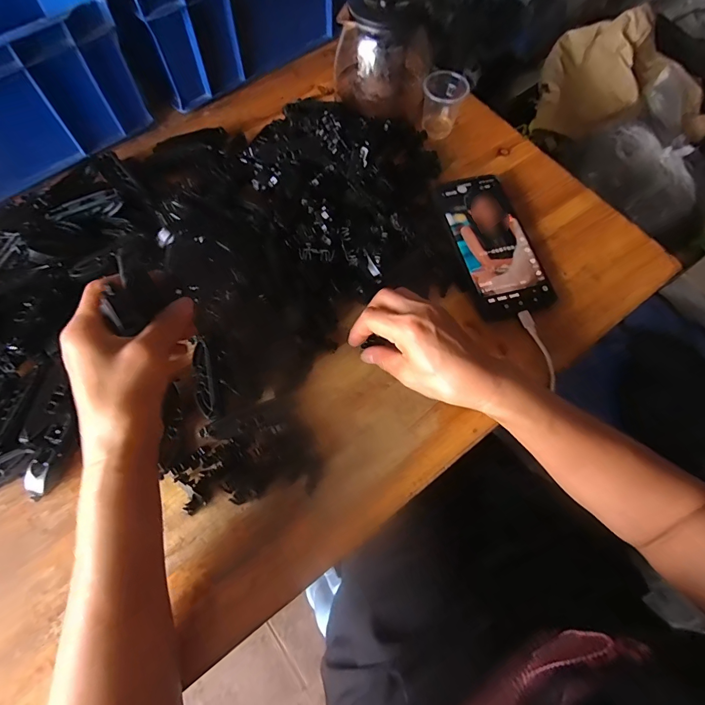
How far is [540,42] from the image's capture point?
1053 millimetres

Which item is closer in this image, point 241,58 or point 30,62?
point 30,62

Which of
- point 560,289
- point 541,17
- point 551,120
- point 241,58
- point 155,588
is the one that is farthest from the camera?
point 541,17

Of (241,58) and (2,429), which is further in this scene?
(241,58)

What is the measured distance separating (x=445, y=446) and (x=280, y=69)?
1.742ft

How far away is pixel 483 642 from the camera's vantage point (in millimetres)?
332

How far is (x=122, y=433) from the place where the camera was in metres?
0.227

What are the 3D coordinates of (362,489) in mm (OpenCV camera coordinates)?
(8, 111, 319)

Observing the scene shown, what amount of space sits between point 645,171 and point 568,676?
78.2cm

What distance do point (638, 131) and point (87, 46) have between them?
82.1 centimetres

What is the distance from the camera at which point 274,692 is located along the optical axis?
2.902ft

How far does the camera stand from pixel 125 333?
9.71 inches

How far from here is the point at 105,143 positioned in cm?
45.1

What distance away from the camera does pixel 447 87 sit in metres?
0.452

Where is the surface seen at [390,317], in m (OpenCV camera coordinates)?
(0.029, -0.027, 0.301)

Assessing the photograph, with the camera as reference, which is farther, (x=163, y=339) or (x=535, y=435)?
(x=535, y=435)

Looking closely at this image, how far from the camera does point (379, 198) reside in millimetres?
393

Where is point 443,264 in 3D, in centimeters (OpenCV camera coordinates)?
(9.1, -8.8, 39.4)

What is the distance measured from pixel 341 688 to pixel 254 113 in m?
0.643

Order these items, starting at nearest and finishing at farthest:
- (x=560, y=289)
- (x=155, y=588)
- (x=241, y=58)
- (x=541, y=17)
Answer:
(x=155, y=588)
(x=560, y=289)
(x=241, y=58)
(x=541, y=17)

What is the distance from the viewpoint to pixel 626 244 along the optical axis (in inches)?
16.33

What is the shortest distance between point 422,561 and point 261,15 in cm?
62.7

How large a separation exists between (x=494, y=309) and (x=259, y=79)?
44.2 cm
